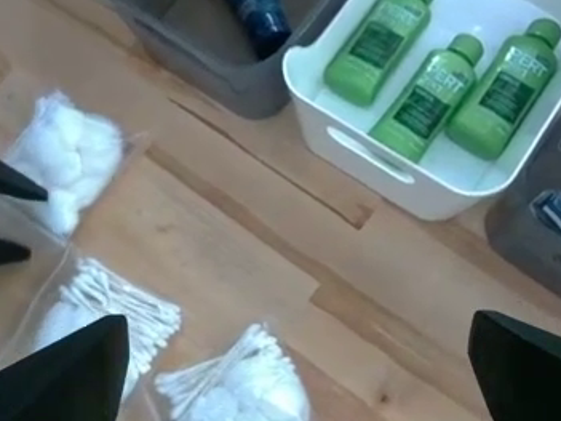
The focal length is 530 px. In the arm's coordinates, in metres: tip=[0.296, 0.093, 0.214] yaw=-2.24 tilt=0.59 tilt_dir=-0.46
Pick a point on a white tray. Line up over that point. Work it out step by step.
White tray: at (491, 0)
Spot straight below the gripper: (329, 358)
Error right in the picture ~ 0.121 m
Error up in the picture ~ 0.250 m
Picture right, in the arm's axes = (cos(yaw), sin(yaw)) = (cos(-2.24), sin(-2.24)) = (-0.620, -0.784)
Picture up, in the arm's axes = (-sin(yaw), cos(yaw)) = (0.784, -0.620)
Move = error right * picture right + error up * picture up = 0.121 * (-0.620, -0.784) + 0.250 * (0.784, -0.620) = (0.121, -0.250) m
Target = tip + move = (0.296, 0.093) + (0.121, -0.250) = (0.417, -0.157) m
Distance to move = sqrt(0.121**2 + (-0.250)**2) = 0.278 m
Lined up before the move (within 0.02 m)? 0.278 >= 0.02, so no
